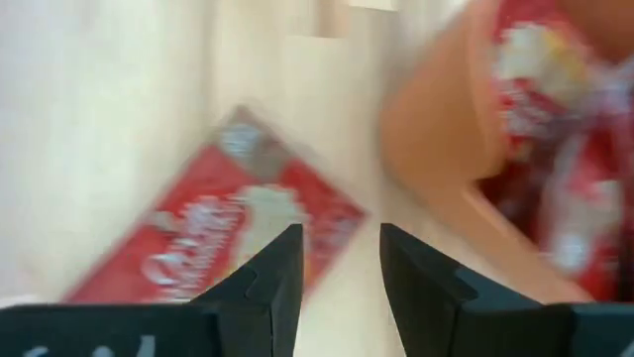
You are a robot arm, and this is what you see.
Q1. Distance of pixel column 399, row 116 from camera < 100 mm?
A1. no

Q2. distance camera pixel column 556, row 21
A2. roughly 205 mm

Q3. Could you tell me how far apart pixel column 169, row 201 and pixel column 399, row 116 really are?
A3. roughly 144 mm

